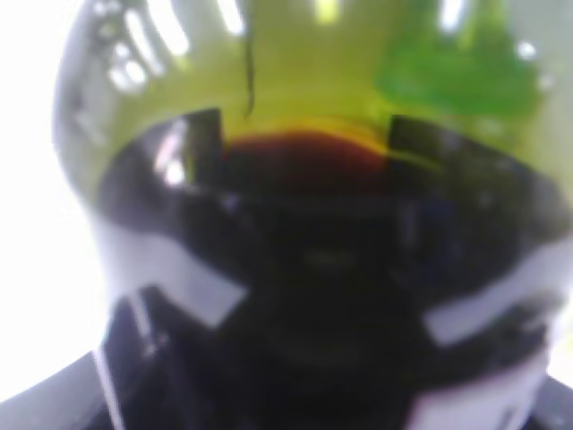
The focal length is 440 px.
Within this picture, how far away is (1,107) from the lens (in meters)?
0.331
